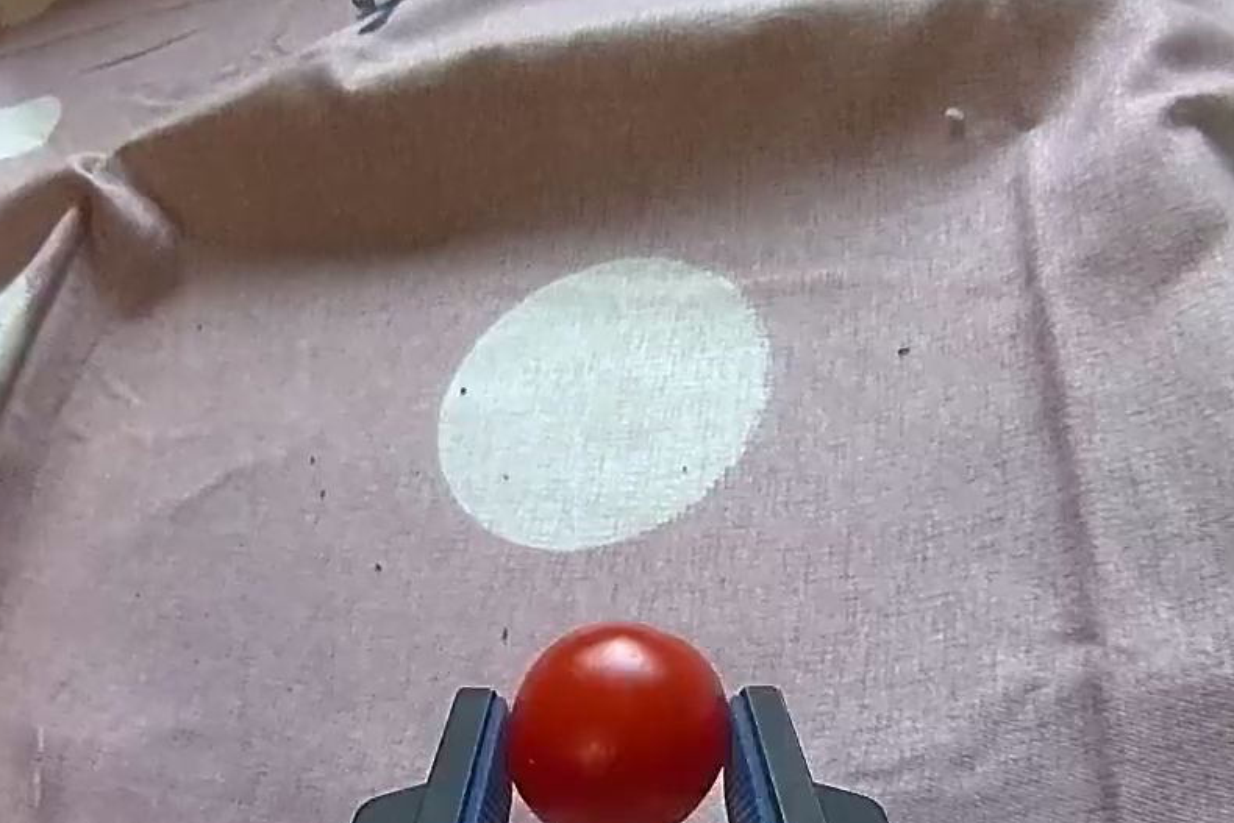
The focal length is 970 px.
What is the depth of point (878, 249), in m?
0.19
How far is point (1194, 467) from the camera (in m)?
0.12
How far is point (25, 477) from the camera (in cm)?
21.1
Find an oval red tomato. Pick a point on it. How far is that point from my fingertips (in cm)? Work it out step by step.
Where the fingertips would meet: at (629, 734), depth: about 12.9 cm
Oval red tomato: at (620, 719), depth: about 10.7 cm
Forward = object depth - fingertip depth = 10.7 - 12.9 = -2.2 cm
Right of the fingertips: about -0.1 cm
Down from the fingertips: about -0.8 cm
Distance = sqrt(forward^2 + right^2 + down^2) = sqrt((-2.2)^2 + (-0.1)^2 + (-0.8)^2) = 2.3 cm
